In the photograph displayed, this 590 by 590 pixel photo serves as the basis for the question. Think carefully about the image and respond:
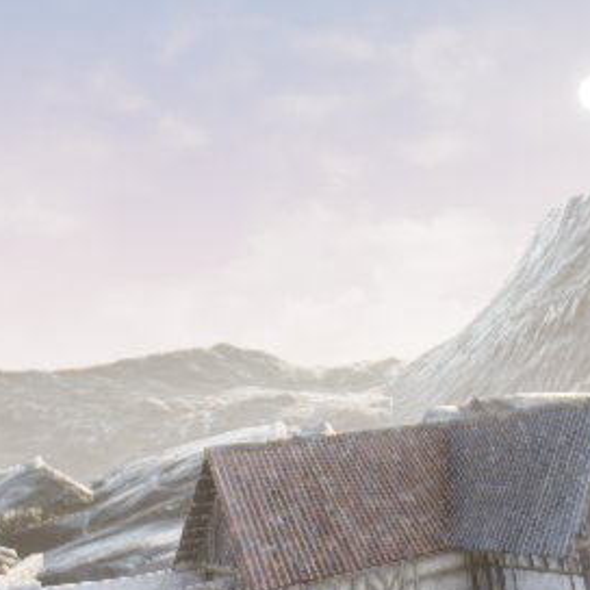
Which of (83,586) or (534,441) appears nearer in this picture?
(534,441)

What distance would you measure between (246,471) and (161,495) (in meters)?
18.1

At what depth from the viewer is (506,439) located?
1999 centimetres

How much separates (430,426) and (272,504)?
21.3 feet

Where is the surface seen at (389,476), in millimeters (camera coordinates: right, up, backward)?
(2947, -4935, -21067)

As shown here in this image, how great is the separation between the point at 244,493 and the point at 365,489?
11.1 ft

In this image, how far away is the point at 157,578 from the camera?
2272cm

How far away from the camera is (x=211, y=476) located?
20.9m

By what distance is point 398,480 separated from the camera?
21.0 metres

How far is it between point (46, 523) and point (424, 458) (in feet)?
68.7

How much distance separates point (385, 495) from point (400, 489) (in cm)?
59

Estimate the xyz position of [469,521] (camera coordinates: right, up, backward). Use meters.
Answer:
(4.78, -5.71, -19.18)

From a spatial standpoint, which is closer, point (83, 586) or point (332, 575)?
point (332, 575)

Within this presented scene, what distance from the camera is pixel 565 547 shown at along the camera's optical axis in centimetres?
1568

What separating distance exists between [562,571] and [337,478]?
6.29 meters

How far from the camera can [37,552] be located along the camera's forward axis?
35844 mm

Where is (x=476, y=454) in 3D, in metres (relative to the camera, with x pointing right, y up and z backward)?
(5.46, -4.44, -20.85)

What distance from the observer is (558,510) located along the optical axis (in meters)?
16.5

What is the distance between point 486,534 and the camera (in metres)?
18.3

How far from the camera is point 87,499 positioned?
39831 mm
